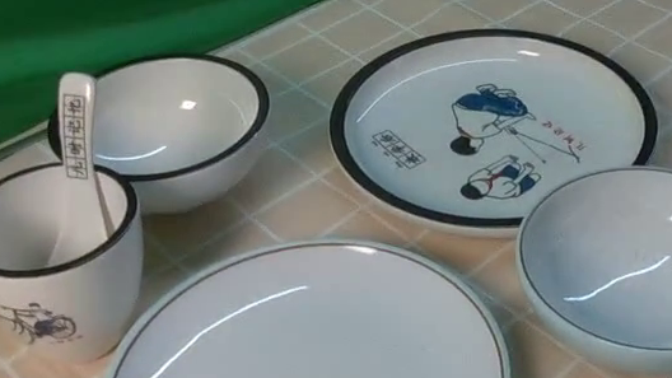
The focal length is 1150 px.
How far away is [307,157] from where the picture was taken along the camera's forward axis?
690 mm

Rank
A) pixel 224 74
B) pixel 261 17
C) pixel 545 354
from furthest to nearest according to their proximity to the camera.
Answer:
pixel 261 17, pixel 224 74, pixel 545 354

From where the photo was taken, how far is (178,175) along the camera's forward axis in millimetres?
598

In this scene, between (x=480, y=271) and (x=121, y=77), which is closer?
(x=480, y=271)

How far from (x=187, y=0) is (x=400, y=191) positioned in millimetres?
217

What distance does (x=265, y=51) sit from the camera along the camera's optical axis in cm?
78.0

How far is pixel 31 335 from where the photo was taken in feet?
1.805

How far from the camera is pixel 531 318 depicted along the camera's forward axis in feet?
1.890

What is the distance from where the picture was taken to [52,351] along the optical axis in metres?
0.565

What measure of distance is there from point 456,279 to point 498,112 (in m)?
0.160

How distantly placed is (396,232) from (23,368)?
7.71 inches

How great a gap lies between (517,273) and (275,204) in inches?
5.70

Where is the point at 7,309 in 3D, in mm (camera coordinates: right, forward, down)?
(-143, 540, 53)

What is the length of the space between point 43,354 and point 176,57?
0.193 meters

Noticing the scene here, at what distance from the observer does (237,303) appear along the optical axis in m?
0.586

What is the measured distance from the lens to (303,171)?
0.680 m

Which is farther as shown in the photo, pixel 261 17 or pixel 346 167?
pixel 261 17

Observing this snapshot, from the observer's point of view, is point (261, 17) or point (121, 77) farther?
point (261, 17)

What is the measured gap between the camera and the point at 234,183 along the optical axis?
63.8 centimetres

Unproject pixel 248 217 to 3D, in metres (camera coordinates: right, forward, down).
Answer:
(-0.047, 0.652, 0.015)

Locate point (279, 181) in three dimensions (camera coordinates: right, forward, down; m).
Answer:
(-0.032, 0.674, -0.005)

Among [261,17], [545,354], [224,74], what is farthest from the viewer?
[261,17]

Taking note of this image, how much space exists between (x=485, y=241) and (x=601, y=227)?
0.065 m
